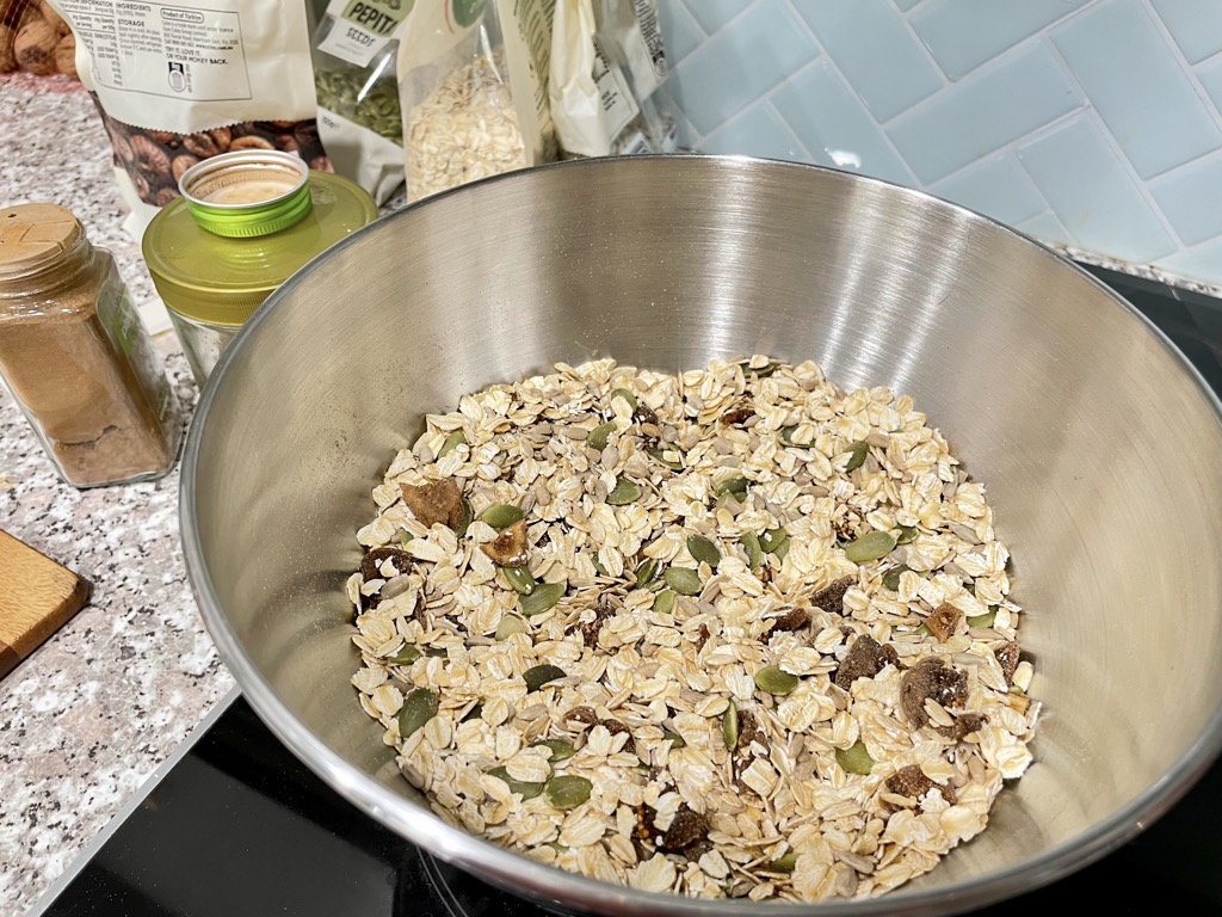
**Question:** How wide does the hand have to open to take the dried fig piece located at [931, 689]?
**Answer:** Looks like 1.8cm.

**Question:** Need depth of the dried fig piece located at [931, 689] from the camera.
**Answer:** It's 31.7cm away.

